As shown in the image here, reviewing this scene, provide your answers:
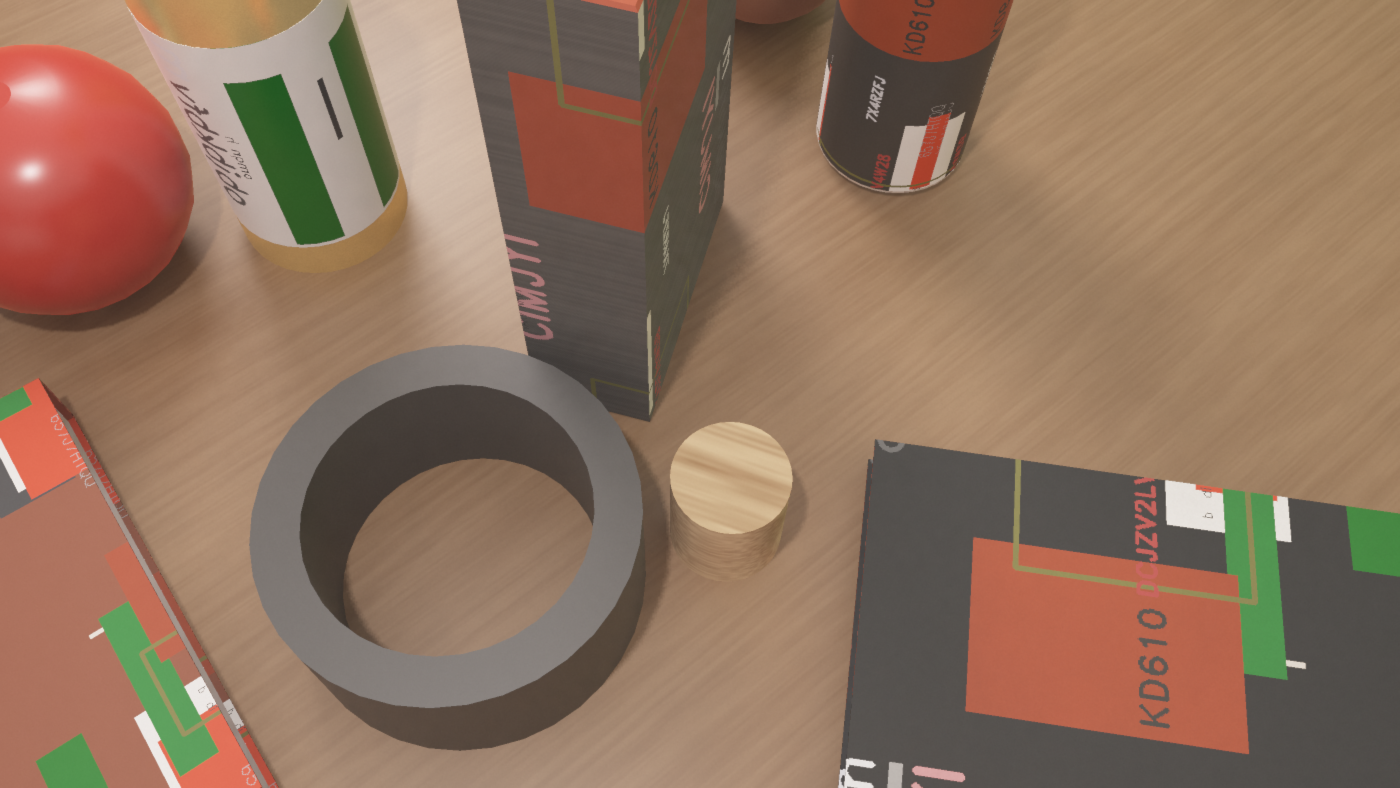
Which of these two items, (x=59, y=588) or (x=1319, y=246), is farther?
(x=1319, y=246)

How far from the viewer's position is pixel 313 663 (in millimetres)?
300

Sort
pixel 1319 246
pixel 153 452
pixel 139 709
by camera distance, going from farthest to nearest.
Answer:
pixel 1319 246
pixel 153 452
pixel 139 709

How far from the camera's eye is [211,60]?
0.32 m

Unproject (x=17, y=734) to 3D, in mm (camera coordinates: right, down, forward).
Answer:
(-174, 87, 314)

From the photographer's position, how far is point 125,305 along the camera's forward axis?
15.86 inches

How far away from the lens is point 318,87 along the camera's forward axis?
34.4 cm

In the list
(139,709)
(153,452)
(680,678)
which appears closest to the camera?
(139,709)

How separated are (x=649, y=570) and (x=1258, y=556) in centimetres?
17.6

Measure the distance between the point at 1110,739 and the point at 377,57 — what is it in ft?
1.12

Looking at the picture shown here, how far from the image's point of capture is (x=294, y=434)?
329 millimetres

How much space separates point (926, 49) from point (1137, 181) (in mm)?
116

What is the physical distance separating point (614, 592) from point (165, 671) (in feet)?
0.40

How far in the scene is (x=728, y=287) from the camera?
411mm

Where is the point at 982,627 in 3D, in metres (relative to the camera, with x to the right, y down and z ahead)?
(0.079, 0.065, 0.343)

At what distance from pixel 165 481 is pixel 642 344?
0.15 meters

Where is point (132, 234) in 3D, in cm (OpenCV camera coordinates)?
(-16.7, -4.7, 36.3)

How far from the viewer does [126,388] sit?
1.274ft

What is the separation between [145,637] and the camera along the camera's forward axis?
1.070ft

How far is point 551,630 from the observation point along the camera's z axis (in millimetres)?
305

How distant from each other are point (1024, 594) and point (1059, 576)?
0.039ft

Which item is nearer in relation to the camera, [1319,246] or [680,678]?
[680,678]
